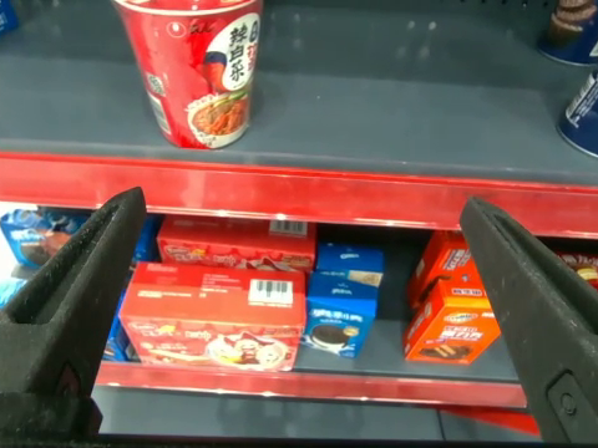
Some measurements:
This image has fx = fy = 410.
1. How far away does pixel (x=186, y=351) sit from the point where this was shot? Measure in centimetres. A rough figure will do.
56 centimetres.
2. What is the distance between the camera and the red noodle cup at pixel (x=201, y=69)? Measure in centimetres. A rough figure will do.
26 centimetres.
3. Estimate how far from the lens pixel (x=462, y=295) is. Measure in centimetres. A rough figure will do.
55 centimetres.
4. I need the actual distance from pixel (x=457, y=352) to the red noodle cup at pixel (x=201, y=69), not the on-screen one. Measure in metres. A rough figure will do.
0.56 metres.
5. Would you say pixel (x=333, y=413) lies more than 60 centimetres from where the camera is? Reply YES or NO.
YES.
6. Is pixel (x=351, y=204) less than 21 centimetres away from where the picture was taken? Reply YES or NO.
NO.
